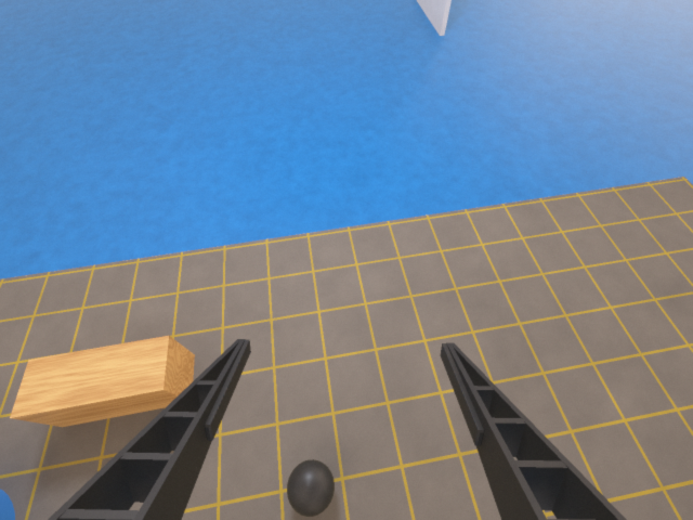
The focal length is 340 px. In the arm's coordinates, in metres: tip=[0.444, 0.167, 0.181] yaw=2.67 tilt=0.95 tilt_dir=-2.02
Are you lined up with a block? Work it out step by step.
Block: at (103, 382)
Spot straight below the gripper: (351, 425)
Error right in the image ≈ -0.223 m
Error up in the image ≈ 0.023 m
Image right, in the arm's axes = (cos(yaw), sin(yaw)) = (cos(2.67), sin(2.67)) = (-0.891, 0.454)
Image up, in the arm's axes = (-sin(yaw), cos(yaw)) = (-0.454, -0.891)
Move = error right × image right + error up × image up = -0.223 × (-0.891, 0.454) + 0.023 × (-0.454, -0.891) = (0.188, -0.122) m
Goal = tip + move = (0.444, 0.167) + (0.188, -0.122) = (0.632, 0.045) m
Length of the move = √(0.188² + (-0.122)²) = 0.224 m
Lined up (within 0.02 m)? 0.224 ≥ 0.02, so no
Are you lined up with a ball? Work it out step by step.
Ball: at (310, 488)
Spot straight below the gripper: (351, 425)
Error right in the image ≈ -0.032 m
Error up in the image ≈ -0.051 m
Image right, in the arm's axes = (cos(yaw), sin(yaw)) = (cos(2.67), sin(2.67)) = (-0.891, 0.454)
Image up, in the arm's axes = (-sin(yaw), cos(yaw)) = (-0.454, -0.891)
Move = error right × image right + error up × image up = -0.032 × (-0.891, 0.454) + (-0.051) × (-0.454, -0.891) = (0.052, 0.031) m
Goal = tip + move = (0.444, 0.167) + (0.052, 0.031) = (0.496, 0.198) m
Length of the move = √(0.052² + 0.031²) = 0.061 m
Lined up (within 0.02 m)? 0.061 ≥ 0.02, so no
